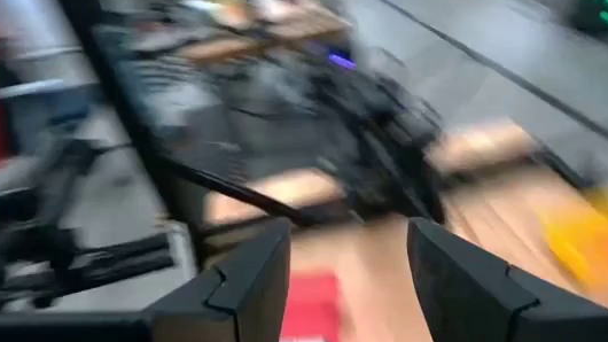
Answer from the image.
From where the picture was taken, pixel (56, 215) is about 0.711 meters away.
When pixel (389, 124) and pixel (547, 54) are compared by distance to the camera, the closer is pixel (389, 124).
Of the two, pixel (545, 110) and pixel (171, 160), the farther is pixel (545, 110).
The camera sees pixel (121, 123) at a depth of 0.531 meters.
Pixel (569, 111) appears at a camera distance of 2.133 meters.
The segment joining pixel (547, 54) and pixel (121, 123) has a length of 3.105 meters.
